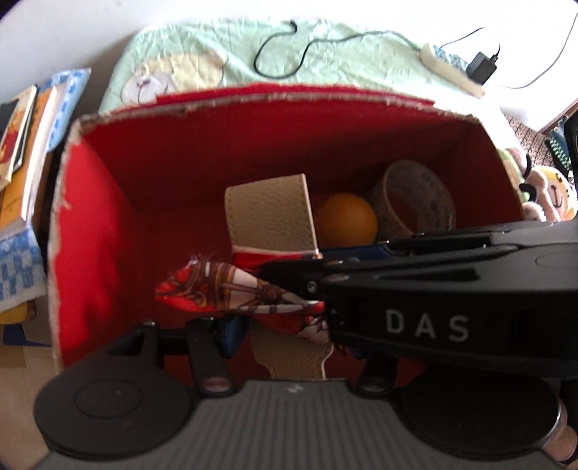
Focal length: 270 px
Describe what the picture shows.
A black gripper reaches into a red-lined box holding a crinkly red wrapper, a tan block-like item, an orange round object and a translucent cylinder, with patterned cloth and a cable behind it.

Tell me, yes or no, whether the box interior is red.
Yes, it's red.

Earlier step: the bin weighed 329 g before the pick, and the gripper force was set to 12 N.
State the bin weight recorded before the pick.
329 g

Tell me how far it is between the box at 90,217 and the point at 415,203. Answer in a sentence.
It comes to 29.2 centimetres.

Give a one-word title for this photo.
Gripper

